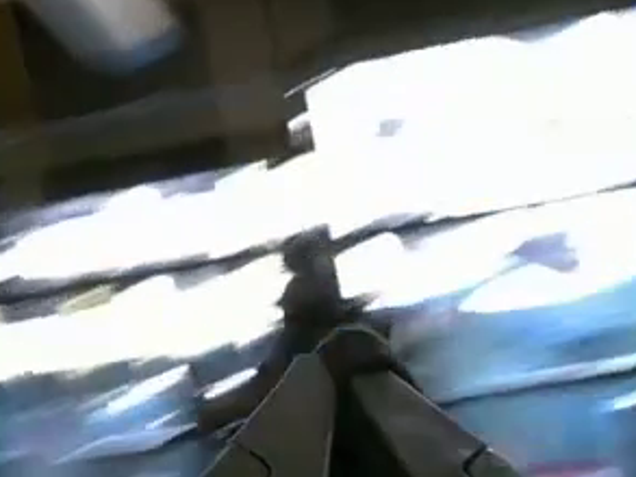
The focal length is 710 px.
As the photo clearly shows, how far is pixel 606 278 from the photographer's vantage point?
3.41 metres

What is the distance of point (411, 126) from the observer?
11.359ft

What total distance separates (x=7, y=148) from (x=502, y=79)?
7.998 ft

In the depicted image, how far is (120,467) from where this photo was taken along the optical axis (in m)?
3.26

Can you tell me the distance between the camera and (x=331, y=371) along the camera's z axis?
0.10 metres

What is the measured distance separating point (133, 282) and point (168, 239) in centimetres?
27.3

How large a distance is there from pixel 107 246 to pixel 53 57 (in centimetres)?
98.3

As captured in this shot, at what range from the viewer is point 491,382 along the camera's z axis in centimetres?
335.8

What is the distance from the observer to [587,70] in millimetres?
3500

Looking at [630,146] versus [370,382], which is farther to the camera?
[630,146]

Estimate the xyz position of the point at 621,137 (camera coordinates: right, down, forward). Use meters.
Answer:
(1.420, -0.470, 3.469)

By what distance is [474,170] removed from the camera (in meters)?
3.45

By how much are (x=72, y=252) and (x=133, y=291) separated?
1.169 feet

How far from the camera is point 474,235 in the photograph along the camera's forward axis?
3427mm

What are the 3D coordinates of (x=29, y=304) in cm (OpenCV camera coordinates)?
(-142.7, 32.7, 333.3)

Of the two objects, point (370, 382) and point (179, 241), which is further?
point (179, 241)

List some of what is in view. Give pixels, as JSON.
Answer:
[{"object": "black garment", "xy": [307, 285]}]
